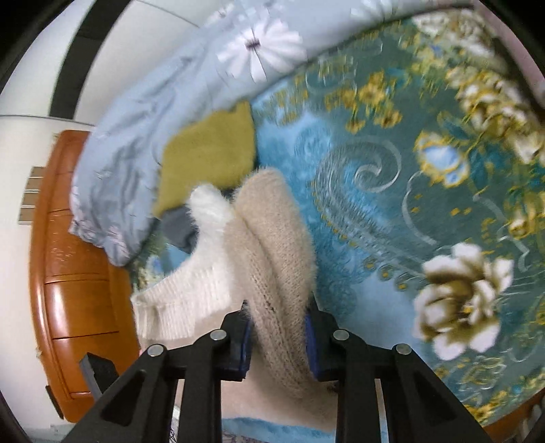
the pale blue quilt at (143, 130) distance to camera:
0.561 m
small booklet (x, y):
no small booklet in view
est. distance the point at (178, 219) to the point at (215, 146):
0.171 m
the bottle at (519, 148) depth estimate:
not in the image
distance camera to the point at (372, 89):
0.255 m
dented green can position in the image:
no dented green can in this image
